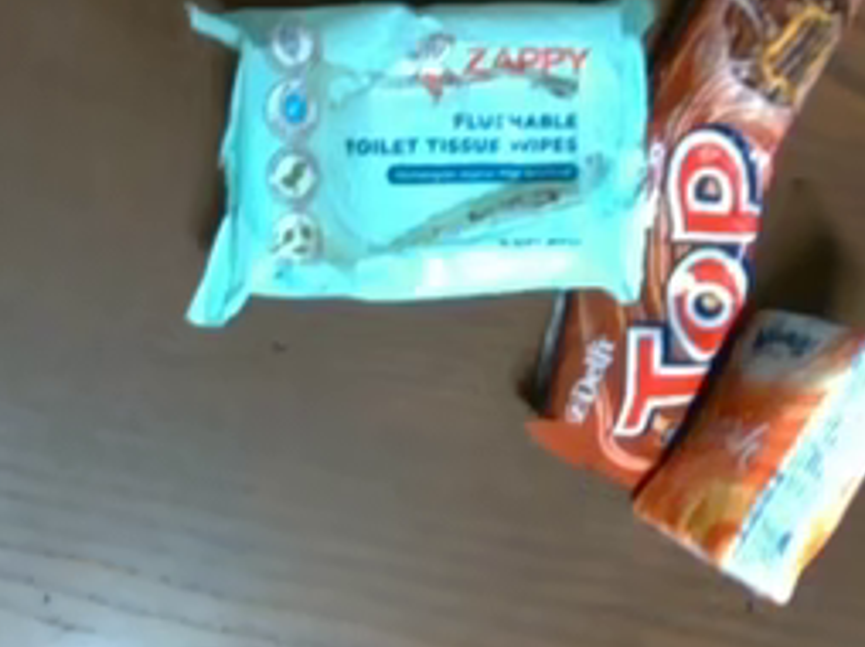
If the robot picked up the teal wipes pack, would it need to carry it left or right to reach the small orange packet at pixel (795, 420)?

right

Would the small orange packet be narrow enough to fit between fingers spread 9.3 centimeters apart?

yes

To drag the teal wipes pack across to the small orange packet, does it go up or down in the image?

down

